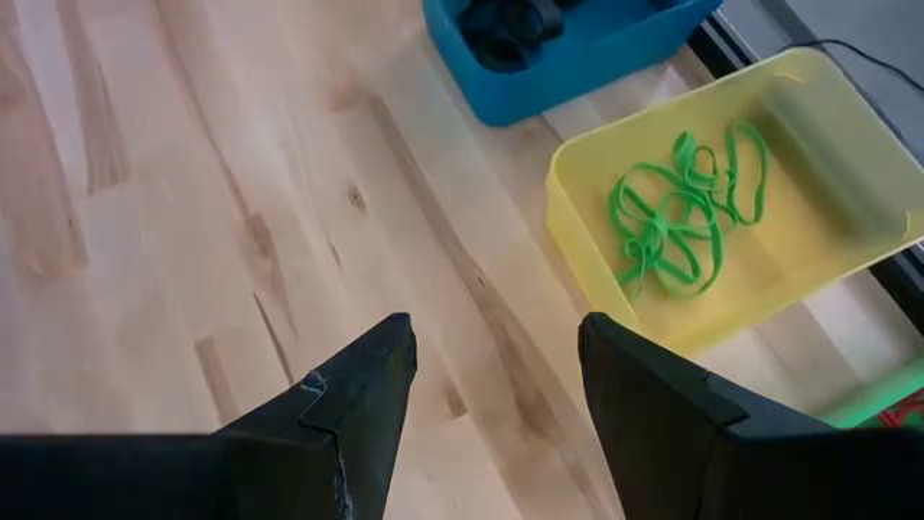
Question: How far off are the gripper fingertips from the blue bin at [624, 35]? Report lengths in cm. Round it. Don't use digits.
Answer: Twenty-five centimetres.

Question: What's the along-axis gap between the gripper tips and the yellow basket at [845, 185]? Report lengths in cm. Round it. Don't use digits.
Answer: Nineteen centimetres.

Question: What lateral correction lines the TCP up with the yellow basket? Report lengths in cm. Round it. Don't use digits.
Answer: Twenty-three centimetres right.

